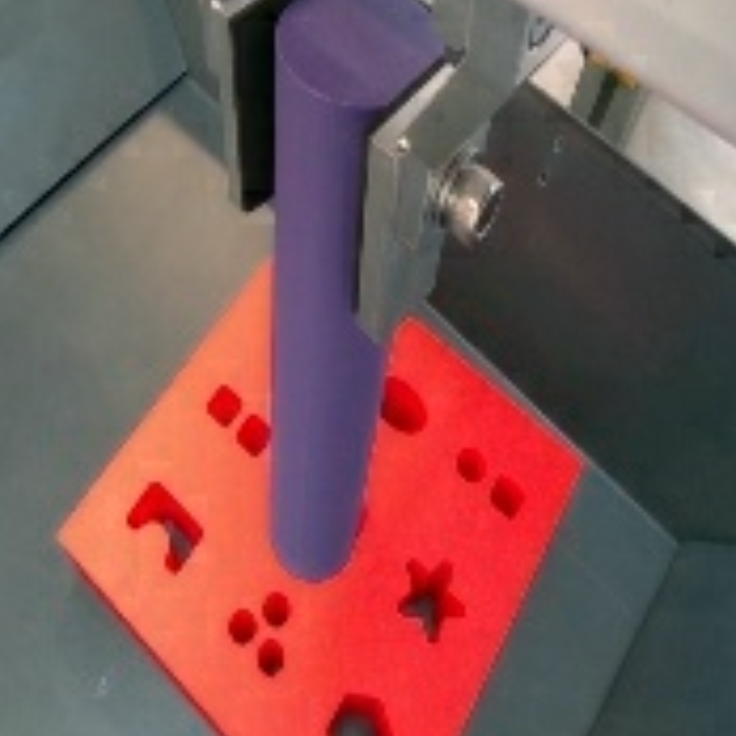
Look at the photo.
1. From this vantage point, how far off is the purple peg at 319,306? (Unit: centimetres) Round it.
The camera is 15 cm from the purple peg at 319,306.
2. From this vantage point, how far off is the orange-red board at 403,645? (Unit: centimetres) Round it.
The camera is 37 cm from the orange-red board at 403,645.
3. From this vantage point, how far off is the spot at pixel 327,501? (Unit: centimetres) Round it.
The camera is 20 cm from the spot at pixel 327,501.
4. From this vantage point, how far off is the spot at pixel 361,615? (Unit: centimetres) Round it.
The camera is 38 cm from the spot at pixel 361,615.
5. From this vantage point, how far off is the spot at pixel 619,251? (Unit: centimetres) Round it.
The camera is 42 cm from the spot at pixel 619,251.
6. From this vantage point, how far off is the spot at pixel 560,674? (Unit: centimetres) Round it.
The camera is 43 cm from the spot at pixel 560,674.
